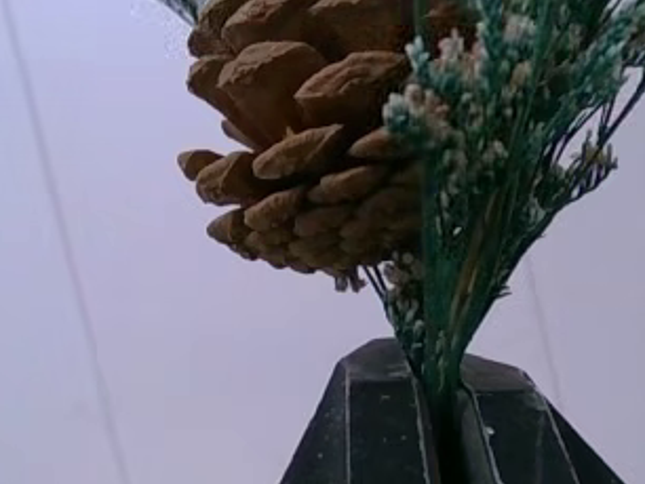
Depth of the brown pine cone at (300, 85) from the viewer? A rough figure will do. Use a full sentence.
In this image, the depth of the brown pine cone at (300, 85) is roughly 4 inches.

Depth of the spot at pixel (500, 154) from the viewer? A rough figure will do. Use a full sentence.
In this image, the depth of the spot at pixel (500, 154) is roughly 3 inches.

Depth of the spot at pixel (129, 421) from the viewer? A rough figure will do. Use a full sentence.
In this image, the depth of the spot at pixel (129, 421) is roughly 29 inches.

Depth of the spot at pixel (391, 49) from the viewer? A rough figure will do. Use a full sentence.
In this image, the depth of the spot at pixel (391, 49) is roughly 4 inches.

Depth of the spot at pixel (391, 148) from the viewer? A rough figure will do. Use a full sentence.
In this image, the depth of the spot at pixel (391, 148) is roughly 3 inches.

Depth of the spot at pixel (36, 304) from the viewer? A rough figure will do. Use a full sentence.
In this image, the depth of the spot at pixel (36, 304) is roughly 29 inches.

